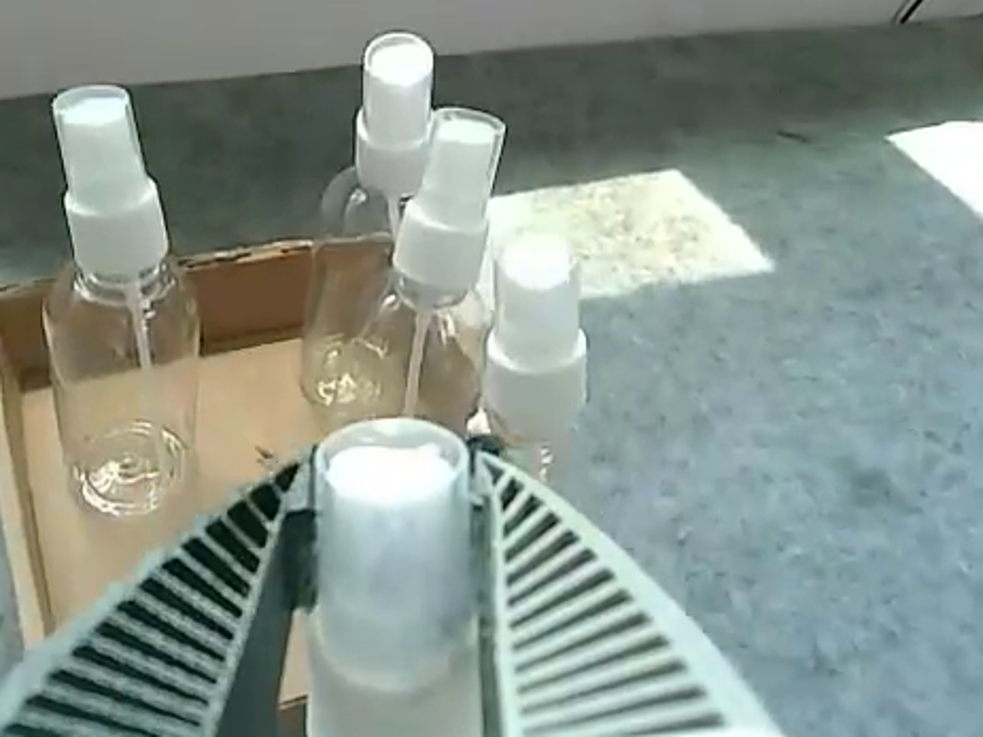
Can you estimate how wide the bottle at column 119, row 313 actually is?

~4cm

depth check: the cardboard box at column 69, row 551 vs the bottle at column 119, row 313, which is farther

The cardboard box

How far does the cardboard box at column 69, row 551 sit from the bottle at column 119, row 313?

~9cm

